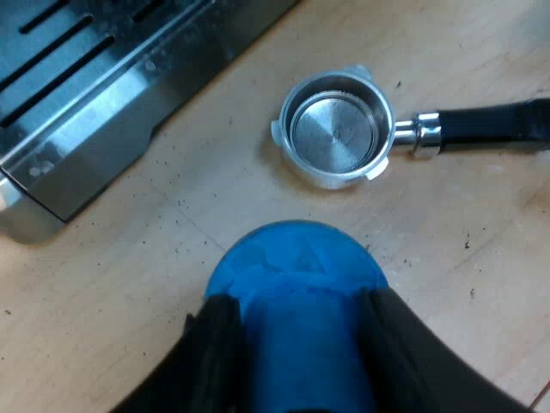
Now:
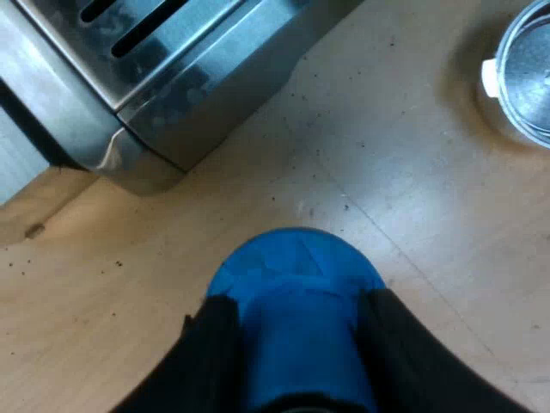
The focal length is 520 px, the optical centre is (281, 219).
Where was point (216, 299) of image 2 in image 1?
on the gripper
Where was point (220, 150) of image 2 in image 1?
[97, 208]
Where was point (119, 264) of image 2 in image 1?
[8, 312]
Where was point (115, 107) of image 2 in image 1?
[1, 164]
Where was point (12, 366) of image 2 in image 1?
out of view
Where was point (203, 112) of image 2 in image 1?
[73, 165]
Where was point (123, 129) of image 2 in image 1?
[6, 179]
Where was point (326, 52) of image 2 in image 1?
[180, 130]
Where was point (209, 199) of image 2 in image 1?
[88, 248]
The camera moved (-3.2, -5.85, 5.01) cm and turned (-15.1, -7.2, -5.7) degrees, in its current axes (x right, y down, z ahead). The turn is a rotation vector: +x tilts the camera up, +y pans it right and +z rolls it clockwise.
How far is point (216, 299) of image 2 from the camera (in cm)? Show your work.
Same point in image 1: it moves with the camera, so can't triangulate
Depth by eye: about 11.2 cm
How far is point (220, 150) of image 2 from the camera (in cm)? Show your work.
Same point in image 1: (97, 208)
Lens distortion: small
With the camera's turn undone = (97, 208) rotated by (15.1, 7.2, 5.7) degrees = (170, 54)
Shift in y = 54 - 150 = -96 px
Pixels from centre = 54 - 219 = -165 px
Depth = (focal length * move down - pixels from centre * move ahead) / shift = (520 * (-5.85) - (-165) * 5.01) / (-96) = (-3042 - (-826.65)) / (-96) = -2215.35 / (-96) = 23.1 cm
